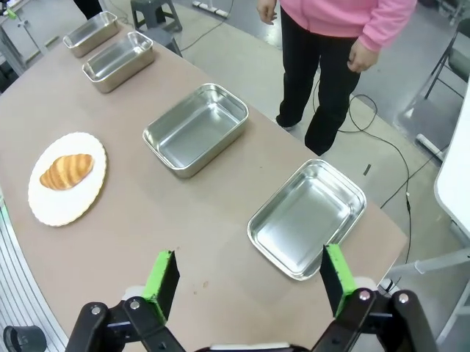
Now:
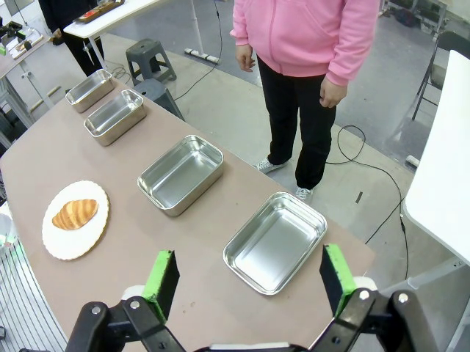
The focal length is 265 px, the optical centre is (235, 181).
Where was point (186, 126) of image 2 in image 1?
[202, 74]
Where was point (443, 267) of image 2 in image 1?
[455, 256]
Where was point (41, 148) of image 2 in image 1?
[33, 96]
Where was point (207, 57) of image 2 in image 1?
[216, 11]
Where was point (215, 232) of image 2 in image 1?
[234, 200]
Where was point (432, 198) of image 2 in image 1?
[461, 185]
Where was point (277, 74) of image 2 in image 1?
[302, 30]
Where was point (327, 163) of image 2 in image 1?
[338, 130]
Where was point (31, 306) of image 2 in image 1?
[17, 274]
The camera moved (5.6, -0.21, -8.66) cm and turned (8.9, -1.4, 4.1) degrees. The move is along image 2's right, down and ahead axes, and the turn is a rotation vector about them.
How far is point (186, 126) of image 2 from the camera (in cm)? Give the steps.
In image 1: (202, 74)
Lens distortion: too large to triangulate
Estimated depth ≈ 71.8 cm
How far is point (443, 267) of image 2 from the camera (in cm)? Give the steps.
In image 1: (455, 256)
Lens distortion: too large to triangulate
Estimated depth ≈ 60.3 cm
